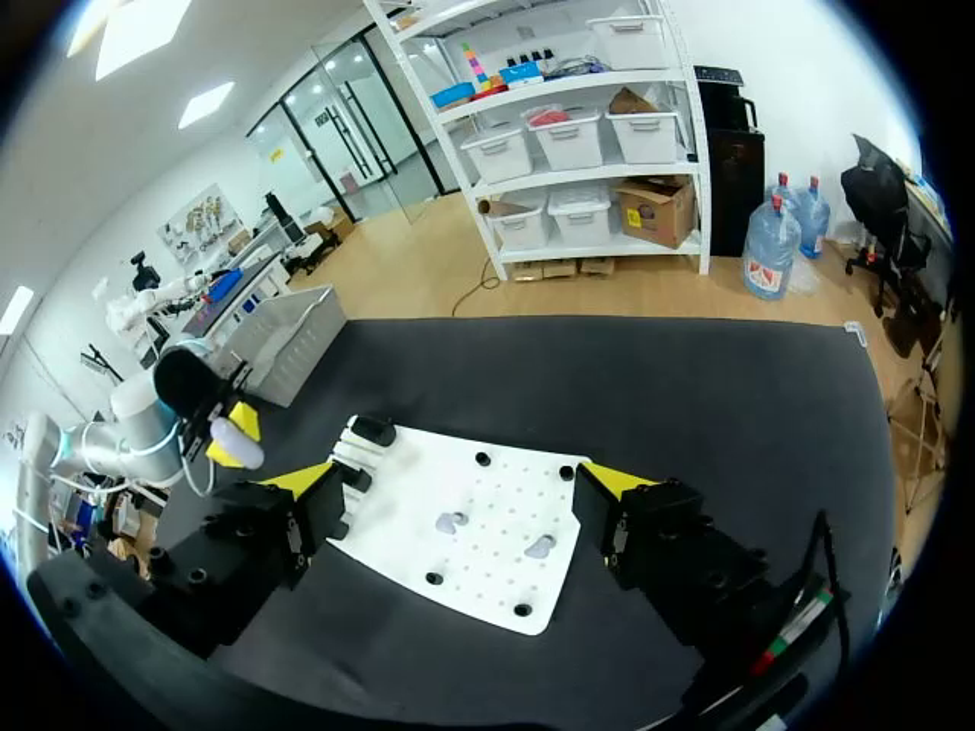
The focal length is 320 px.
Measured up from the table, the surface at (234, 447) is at 15.6 cm.
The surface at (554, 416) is 0.0 cm above the table.
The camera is 27.3 cm above the table.
